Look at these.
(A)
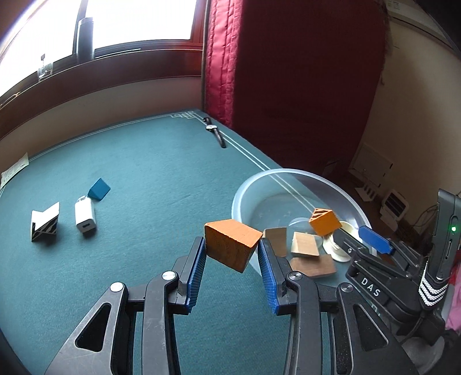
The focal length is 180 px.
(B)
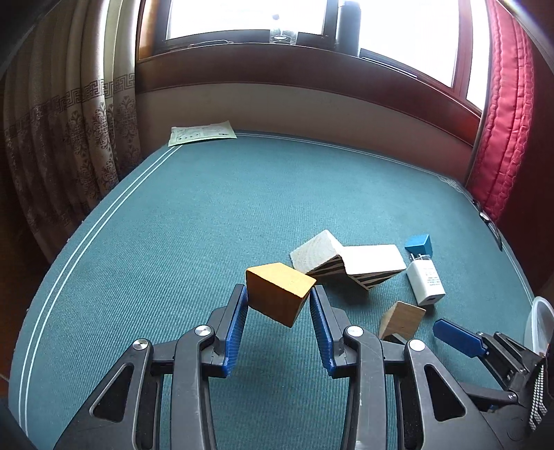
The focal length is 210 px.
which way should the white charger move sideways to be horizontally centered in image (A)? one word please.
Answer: Right.
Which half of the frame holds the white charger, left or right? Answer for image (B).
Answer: Right.
